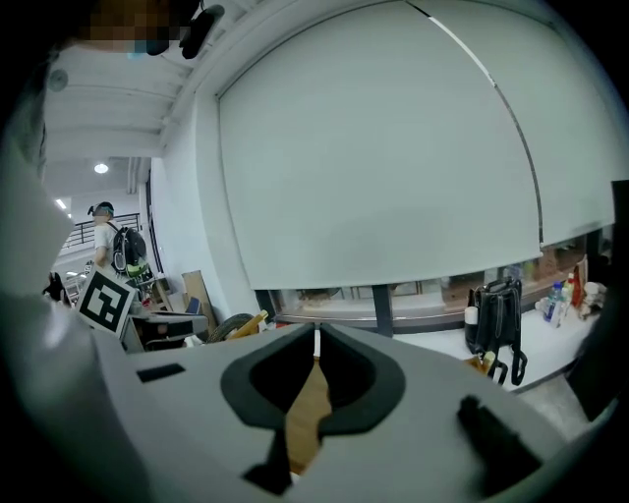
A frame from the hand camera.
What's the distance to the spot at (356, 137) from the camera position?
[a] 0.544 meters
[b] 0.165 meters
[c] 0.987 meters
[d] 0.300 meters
[a]

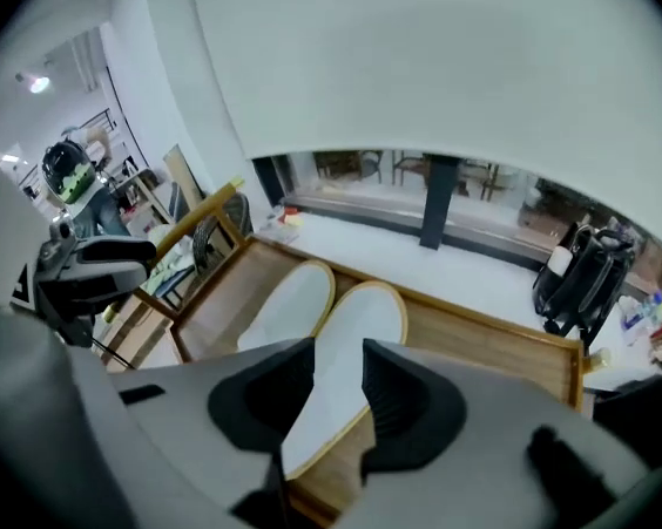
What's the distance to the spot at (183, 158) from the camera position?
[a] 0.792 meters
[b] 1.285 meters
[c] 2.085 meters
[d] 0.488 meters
[a]

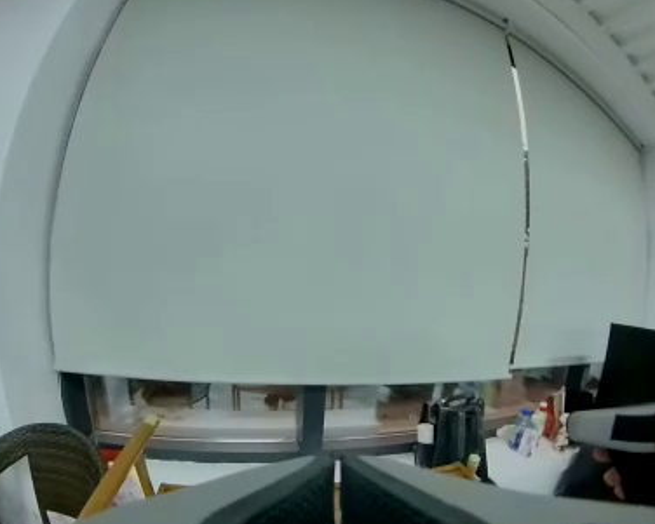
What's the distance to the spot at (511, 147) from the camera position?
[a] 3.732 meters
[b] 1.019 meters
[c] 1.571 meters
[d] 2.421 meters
[b]

